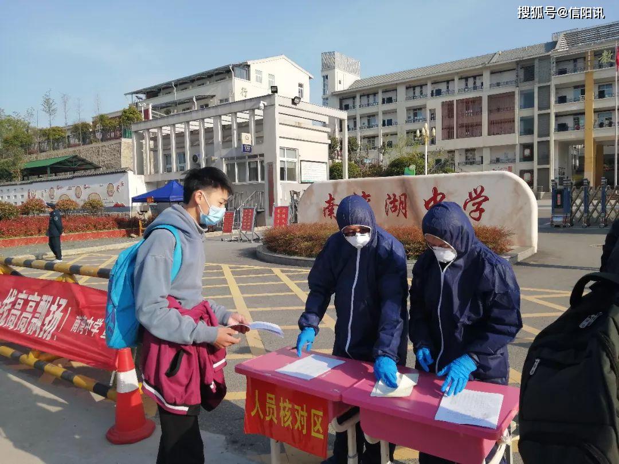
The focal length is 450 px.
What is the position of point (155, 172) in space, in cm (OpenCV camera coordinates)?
(-969, -374, 2864)

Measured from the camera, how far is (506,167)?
1636 inches

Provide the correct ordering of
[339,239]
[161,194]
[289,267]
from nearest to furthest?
1. [339,239]
2. [289,267]
3. [161,194]

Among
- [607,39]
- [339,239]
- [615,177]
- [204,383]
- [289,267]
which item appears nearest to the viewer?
[204,383]

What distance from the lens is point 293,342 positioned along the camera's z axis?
498cm

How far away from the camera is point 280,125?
21.9m

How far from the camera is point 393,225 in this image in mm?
11898

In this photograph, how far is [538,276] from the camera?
824 cm

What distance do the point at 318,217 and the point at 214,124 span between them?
13.2 metres

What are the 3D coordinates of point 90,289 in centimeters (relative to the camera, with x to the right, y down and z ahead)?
(-185, 49, 385)

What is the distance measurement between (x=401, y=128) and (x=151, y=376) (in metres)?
48.9

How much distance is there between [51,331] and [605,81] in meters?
43.7

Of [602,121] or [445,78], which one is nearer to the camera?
[602,121]

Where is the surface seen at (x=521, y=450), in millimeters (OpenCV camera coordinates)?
(567, 585, 1217)

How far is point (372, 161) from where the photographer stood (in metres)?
39.8

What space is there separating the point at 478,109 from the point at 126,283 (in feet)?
150

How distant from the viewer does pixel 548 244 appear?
40.2 feet

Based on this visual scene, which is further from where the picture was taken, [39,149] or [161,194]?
[39,149]

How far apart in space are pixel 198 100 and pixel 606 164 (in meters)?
37.2

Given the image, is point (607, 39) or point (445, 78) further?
point (445, 78)

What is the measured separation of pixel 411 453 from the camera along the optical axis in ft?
9.43

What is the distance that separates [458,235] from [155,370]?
1.55 metres

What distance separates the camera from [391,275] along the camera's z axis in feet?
8.11
